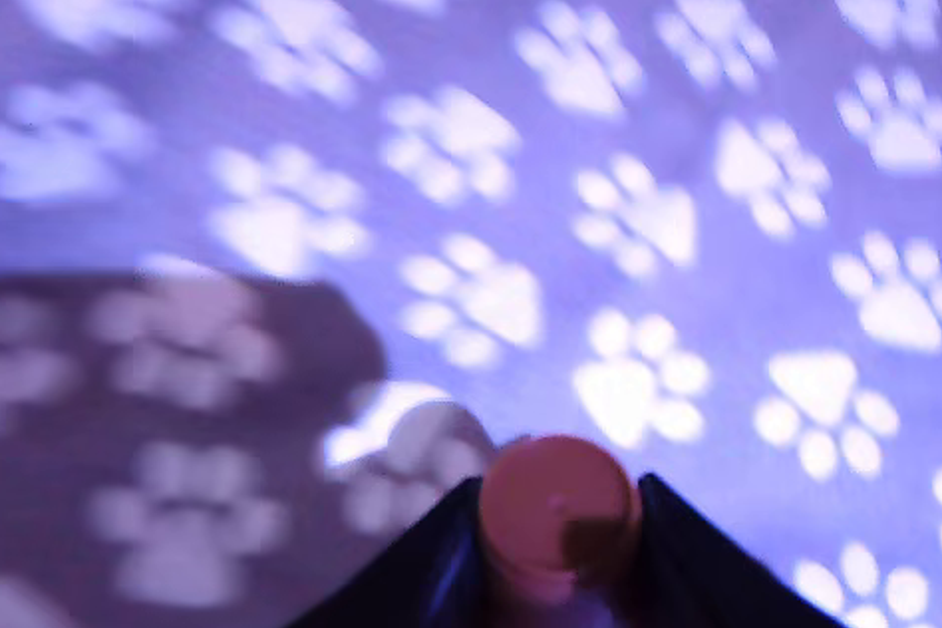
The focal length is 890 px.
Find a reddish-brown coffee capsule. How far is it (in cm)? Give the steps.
Position in the image: (561, 511)
Edges: (490, 569), (633, 567)
Size in pixels = √((633 - 490)² + (569 - 567)²) = 143 px
True size ≈ 1.7 cm
Depth = focal length × true size / size in pixels = 890 × 1.7 / 143 = 10.6 cm
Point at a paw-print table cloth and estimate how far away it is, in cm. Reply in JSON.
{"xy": [706, 148], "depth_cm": 23.1}
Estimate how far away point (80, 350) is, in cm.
18.0
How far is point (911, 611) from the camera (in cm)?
19.2
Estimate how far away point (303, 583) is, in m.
0.173
